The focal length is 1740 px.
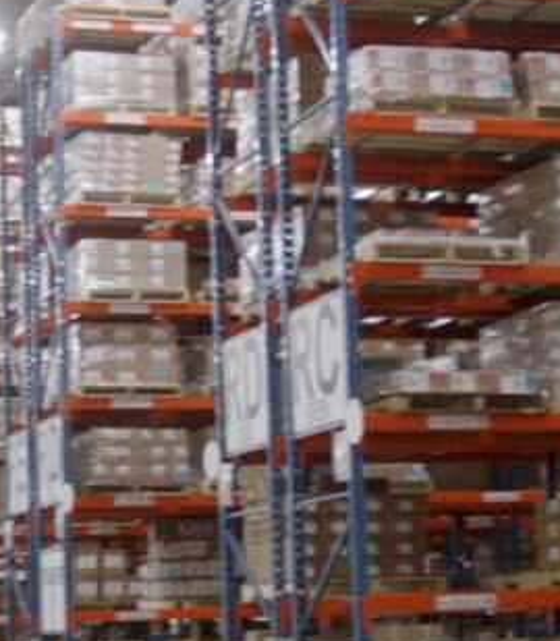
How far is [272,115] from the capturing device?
9.87m

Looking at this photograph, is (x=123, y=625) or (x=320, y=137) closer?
(x=320, y=137)

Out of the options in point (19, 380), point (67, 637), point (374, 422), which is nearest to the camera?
point (374, 422)

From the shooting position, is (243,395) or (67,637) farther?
(67,637)

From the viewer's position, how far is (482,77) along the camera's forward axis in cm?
964

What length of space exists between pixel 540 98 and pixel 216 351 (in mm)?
2433

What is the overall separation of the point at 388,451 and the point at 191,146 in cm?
517

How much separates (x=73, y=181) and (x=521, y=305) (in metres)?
4.61

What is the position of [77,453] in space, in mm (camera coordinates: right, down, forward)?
(-1638, 1075, 14015)

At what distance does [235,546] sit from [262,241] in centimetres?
180

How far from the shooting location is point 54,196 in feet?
46.3

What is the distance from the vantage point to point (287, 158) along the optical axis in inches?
375

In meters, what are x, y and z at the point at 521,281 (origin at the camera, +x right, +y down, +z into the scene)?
(1.30, -0.21, 9.44)

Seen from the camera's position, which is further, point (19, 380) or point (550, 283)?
point (19, 380)

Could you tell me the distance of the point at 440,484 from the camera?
1193 centimetres

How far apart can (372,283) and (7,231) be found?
752 cm

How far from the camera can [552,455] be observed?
11294mm

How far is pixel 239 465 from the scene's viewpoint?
425 inches

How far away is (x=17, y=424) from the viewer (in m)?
16.5

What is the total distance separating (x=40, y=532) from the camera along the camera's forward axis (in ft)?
48.6

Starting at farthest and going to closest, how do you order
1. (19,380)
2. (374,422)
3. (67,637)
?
(19,380) → (67,637) → (374,422)

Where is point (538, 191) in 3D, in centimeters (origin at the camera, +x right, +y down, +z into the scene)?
(145, -72, 993)

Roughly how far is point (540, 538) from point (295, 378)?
5.58 ft
